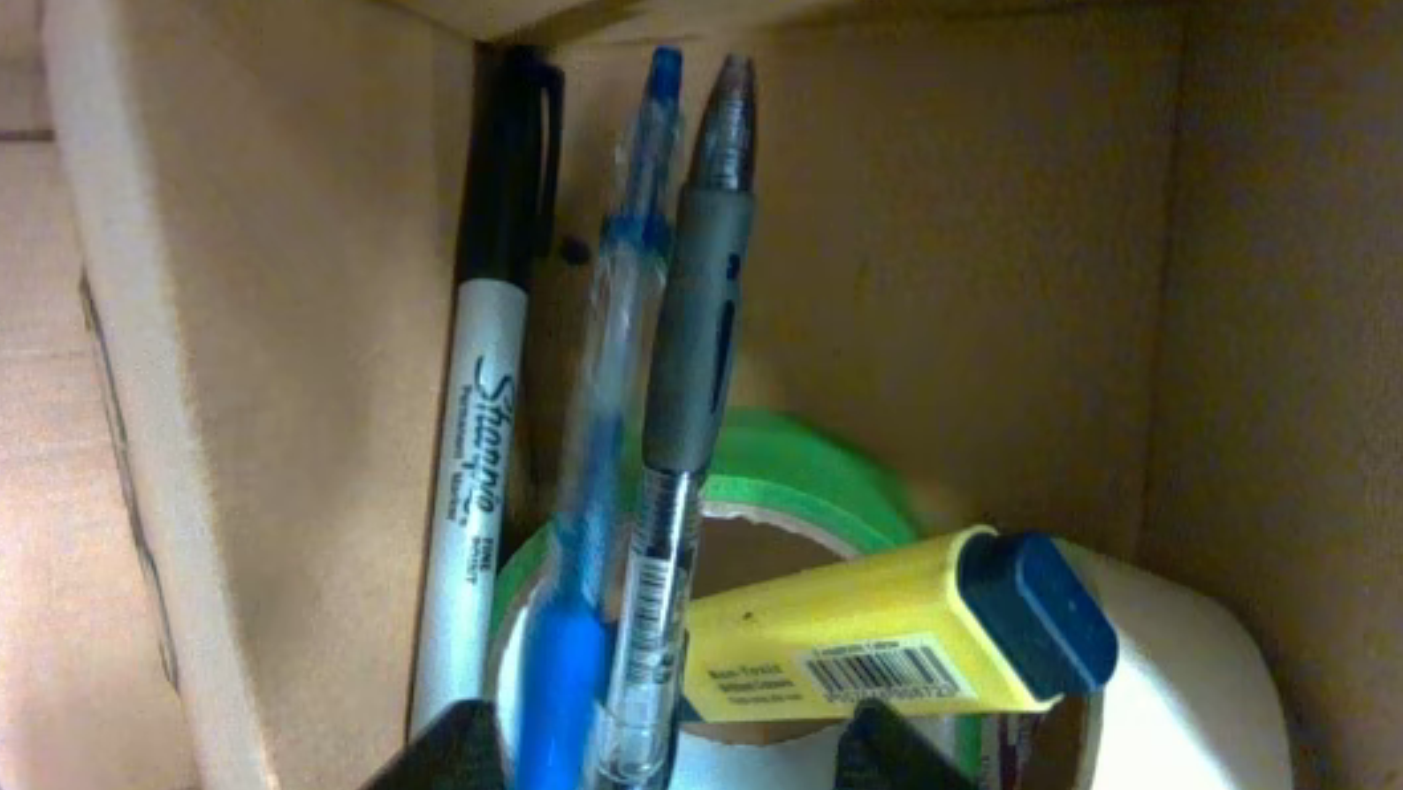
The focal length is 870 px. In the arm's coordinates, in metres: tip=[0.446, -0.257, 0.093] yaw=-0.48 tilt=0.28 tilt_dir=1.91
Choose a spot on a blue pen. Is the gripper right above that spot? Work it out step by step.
Blue pen: at (563, 674)
Going straight down, the gripper lands at: (739, 573)
Error right in the picture: about -0.026 m
Error up in the picture: about -0.016 m
Picture right, in the arm's axes = (cos(yaw), sin(yaw)) = (cos(-0.48), sin(-0.48)) = (0.887, -0.462)
Picture up, in the arm's axes = (-sin(yaw), cos(yaw)) = (0.462, 0.887)
Move = error right * picture right + error up * picture up = -0.026 * (0.887, -0.462) + (-0.016) * (0.462, 0.887) = (-0.030, -0.002) m
New position = tip + move = (0.446, -0.257) + (-0.030, -0.002) = (0.416, -0.259) m
Distance to move = sqrt((-0.030)^2 + (-0.002)^2) = 0.030 m
Lined up (within 0.02 m)? 0.030 >= 0.02, so no
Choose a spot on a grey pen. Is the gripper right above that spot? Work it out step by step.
Grey pen: at (717, 200)
Going straight down, the gripper lands at: (739, 573)
Error right in the picture: about -0.004 m
Error up in the picture: about 0.058 m
Picture right, in the arm's axes = (cos(yaw), sin(yaw)) = (cos(-0.48), sin(-0.48)) = (0.887, -0.462)
Picture up, in the arm's axes = (-sin(yaw), cos(yaw)) = (0.462, 0.887)
Move = error right * picture right + error up * picture up = -0.004 * (0.887, -0.462) + 0.058 * (0.462, 0.887) = (0.023, 0.053) m
New position = tip + move = (0.446, -0.257) + (0.023, 0.053) = (0.469, -0.204) m
Distance to move = sqrt(0.023^2 + 0.053^2) = 0.058 m
Lined up (within 0.02 m)? 0.058 >= 0.02, so no
